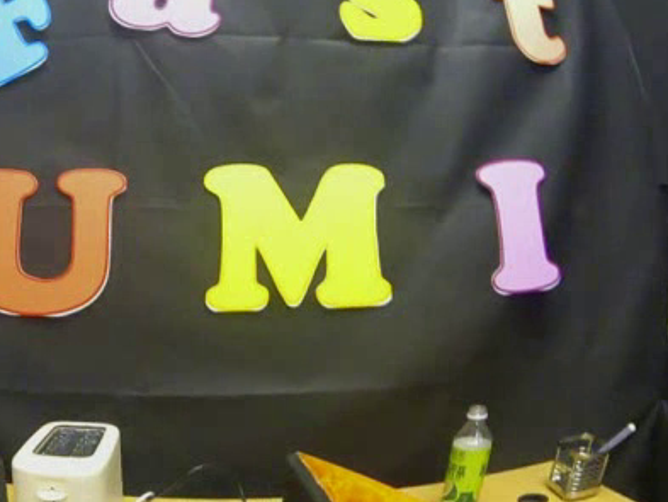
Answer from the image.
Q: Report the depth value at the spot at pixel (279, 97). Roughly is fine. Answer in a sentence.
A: I'd say 96 cm.
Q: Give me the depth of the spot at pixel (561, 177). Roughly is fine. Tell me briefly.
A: Looks like 104 cm.
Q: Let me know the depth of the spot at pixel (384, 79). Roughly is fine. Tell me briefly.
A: Approximately 101 cm.
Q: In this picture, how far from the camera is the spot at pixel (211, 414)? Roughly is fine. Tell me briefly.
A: Close to 87 cm.
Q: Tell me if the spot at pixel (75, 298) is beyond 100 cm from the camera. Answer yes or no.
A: No.
